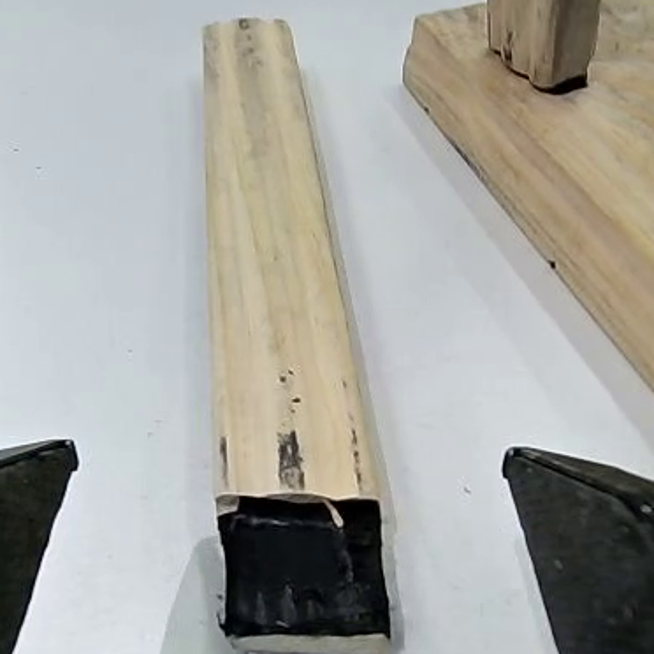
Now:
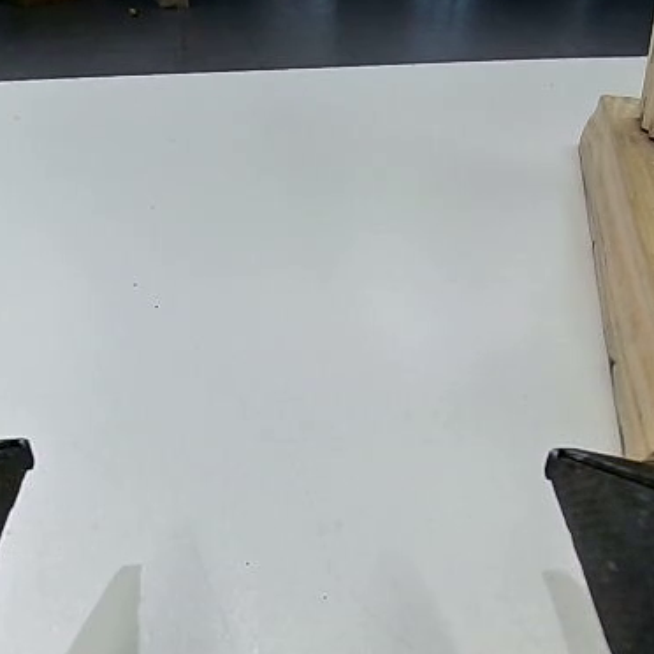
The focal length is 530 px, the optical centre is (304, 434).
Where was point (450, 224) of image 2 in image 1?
[312, 55]
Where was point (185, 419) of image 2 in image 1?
[88, 262]
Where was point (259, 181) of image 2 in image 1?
[130, 34]
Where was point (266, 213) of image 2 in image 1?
[139, 66]
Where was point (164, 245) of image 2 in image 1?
[47, 112]
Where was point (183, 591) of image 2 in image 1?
[103, 381]
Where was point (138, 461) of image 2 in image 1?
[54, 299]
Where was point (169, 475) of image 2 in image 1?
[81, 306]
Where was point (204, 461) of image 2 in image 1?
[107, 292]
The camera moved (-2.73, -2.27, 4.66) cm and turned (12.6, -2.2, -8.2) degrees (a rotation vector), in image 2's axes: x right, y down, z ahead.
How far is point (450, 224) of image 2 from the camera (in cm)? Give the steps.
Match in image 1: (312, 55)
Lens distortion: small
With the camera's turn undone = (312, 55) rotated by (-12.6, 2.2, 8.2) degrees = (370, 214)
Shift in x = 370 - 450 = -80 px
Pixels from centre = 370 - 304 = 66 px
Depth = (focal length · move right - pixels from centre · move ahead) / shift = (530 · (-2.73) - 66 · 4.66) / (-80) = (-1446.9 - 307.56) / (-80) = -1754.46 / (-80) = 21.9 cm
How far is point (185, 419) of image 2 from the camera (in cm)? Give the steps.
Match in image 1: (88, 262)
Lens distortion: small
With the camera's turn undone = (88, 262) rotated by (-12.6, 2.2, 8.2) degrees = (138, 360)
Shift in y = 360 - 419 = -59 px
Pixels from centre = 360 - 434 = -74 px
Depth = (focal length · move down - pixels from centre · move ahead) / shift = (530 · (-2.27) - (-74) · 4.66) / (-59) = (-1203.1 - (-344.84)) / (-59) = -858.26 / (-59) = 14.5 cm
